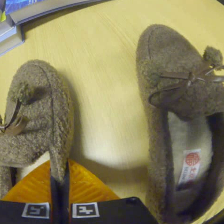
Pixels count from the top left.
How much is the distance from point (54, 158) to the wooden table @ (105, 84)? Reply in plain English. About 12.7 cm apart.
Range to the fuzzy brown shoe @ (34, 117)? Reply in plain English. Roughly 12.2 cm.
Depth to point (73, 101), please. Reply in plain English. 19.3 cm.
How much further away from here is point (76, 8) than the wooden table @ (105, 84)? Reply in plain English. Around 5.8 cm, I think.
